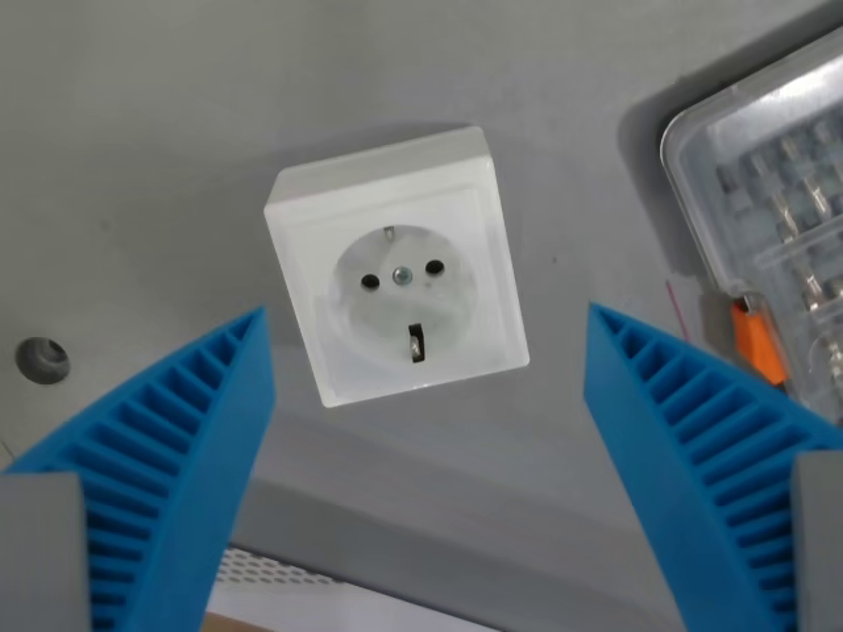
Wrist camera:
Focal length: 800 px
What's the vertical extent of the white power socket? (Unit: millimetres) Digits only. 50
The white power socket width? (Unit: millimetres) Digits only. 58
